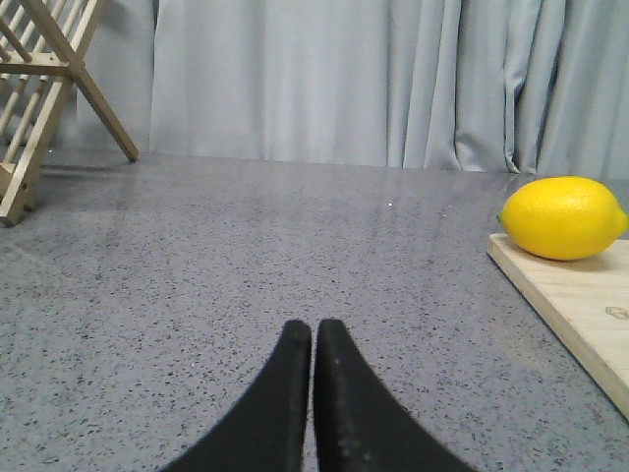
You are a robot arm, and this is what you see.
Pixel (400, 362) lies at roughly 29 cm from the camera.
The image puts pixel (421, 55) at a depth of 71 cm.
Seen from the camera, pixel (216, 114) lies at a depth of 76 cm.
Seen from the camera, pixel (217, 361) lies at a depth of 28 cm.
